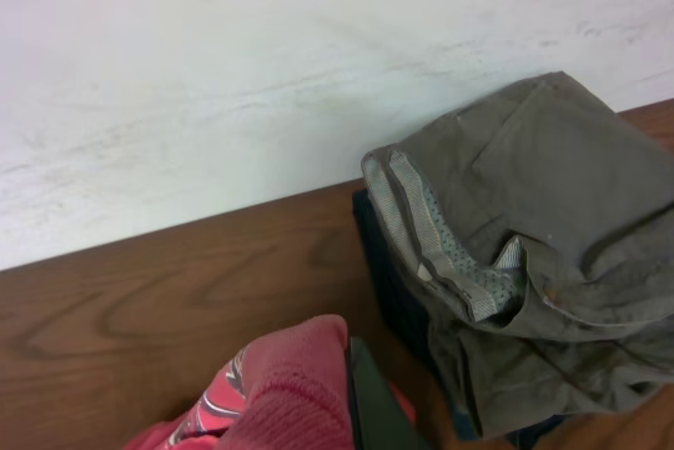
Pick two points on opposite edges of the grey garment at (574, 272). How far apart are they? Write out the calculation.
Physical size ≈ 27.1 cm
Edge pixels: (503, 91), (628, 408)
Apparent size = √((628 − 503)² + (408 − 91)²) = 341 px
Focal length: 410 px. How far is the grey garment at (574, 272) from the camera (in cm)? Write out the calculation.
Depth = focal length × physical size / apparent size = 410 × 27.1 / 341 = 32.6 cm
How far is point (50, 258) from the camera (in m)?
0.492
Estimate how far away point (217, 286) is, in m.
0.444
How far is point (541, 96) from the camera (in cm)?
36.4
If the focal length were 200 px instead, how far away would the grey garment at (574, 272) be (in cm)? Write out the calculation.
Depth = focal length × physical size / apparent size = 200 × 27.1 / 341 = 15.9 cm
